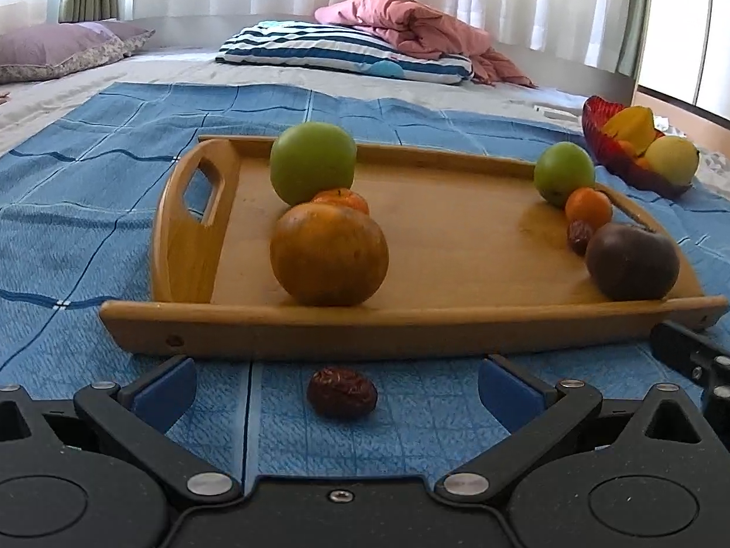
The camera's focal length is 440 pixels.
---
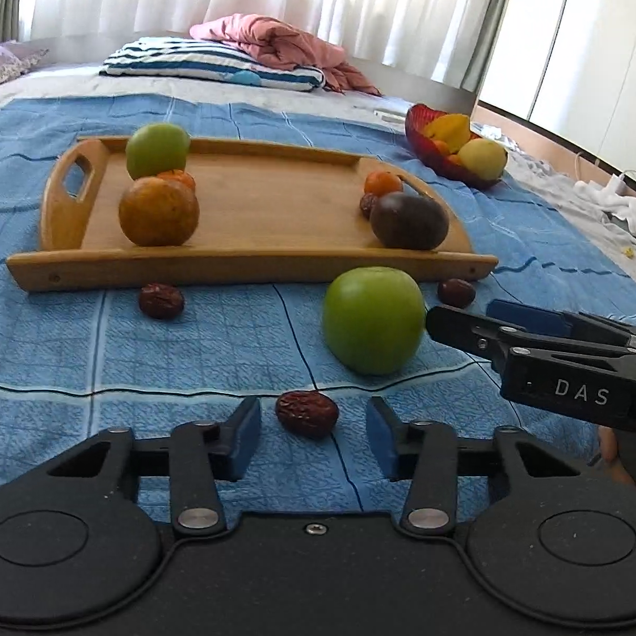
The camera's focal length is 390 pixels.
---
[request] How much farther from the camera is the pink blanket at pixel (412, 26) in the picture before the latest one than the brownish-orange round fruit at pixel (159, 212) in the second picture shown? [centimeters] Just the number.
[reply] 85.5
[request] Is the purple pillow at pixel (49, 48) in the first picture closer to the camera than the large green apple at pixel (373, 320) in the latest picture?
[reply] No.
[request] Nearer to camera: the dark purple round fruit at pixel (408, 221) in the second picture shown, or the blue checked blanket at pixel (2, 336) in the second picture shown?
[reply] blue checked blanket
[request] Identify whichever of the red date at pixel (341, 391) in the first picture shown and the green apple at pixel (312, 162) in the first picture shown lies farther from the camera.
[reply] green apple
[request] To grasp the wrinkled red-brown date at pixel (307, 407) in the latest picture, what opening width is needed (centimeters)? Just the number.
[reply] 2.8
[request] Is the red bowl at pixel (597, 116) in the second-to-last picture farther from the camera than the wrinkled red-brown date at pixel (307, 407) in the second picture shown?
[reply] Yes.
